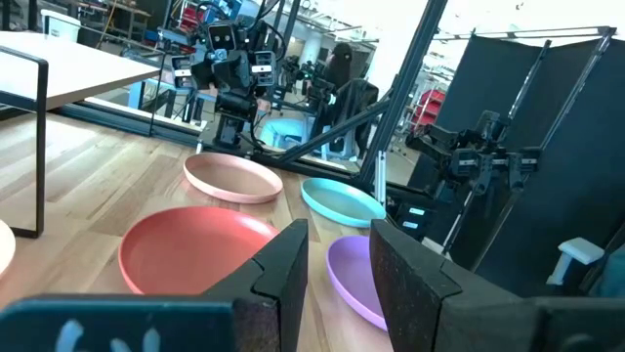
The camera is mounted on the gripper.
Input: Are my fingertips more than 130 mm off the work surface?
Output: Yes
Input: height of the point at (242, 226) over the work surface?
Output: 18 mm
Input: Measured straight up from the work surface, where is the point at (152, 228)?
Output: 22 mm
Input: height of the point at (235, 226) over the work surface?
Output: 15 mm
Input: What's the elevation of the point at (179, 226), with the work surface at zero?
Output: 15 mm
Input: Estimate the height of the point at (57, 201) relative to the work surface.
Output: 0 mm
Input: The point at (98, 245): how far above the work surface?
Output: 0 mm
